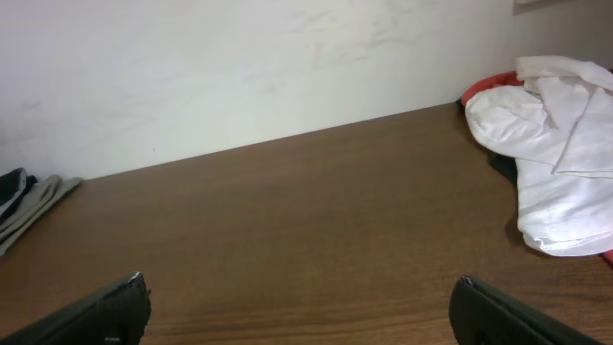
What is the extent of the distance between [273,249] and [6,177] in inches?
23.73

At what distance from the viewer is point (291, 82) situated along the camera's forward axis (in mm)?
588

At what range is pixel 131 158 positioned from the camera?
665 millimetres

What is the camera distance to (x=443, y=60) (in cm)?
56.8

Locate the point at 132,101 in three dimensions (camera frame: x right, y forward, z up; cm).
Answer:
(-33.1, 60.5, 13.5)

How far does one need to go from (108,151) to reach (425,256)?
640 millimetres

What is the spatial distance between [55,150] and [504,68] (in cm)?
88.8

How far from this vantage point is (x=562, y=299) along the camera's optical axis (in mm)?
249

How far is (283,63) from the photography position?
0.571 m

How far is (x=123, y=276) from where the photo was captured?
0.390 metres

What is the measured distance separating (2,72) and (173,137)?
31.9 centimetres

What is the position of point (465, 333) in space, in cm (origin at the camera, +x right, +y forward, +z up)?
(4.3, 8.9, -4.4)

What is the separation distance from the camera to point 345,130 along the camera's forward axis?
23.78 inches

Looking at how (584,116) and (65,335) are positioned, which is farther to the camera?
(584,116)

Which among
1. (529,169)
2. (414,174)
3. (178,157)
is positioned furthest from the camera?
(178,157)

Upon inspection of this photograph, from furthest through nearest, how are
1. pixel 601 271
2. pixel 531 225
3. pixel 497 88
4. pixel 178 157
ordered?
1. pixel 178 157
2. pixel 497 88
3. pixel 531 225
4. pixel 601 271

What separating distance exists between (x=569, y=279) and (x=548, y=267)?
0.015 meters

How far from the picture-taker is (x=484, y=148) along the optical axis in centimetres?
44.9

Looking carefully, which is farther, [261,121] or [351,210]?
[261,121]

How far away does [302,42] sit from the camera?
55.4cm

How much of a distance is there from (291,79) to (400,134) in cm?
21.7

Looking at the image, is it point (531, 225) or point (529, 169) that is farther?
point (529, 169)

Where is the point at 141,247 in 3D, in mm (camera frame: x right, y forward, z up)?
(-224, 433, -102)
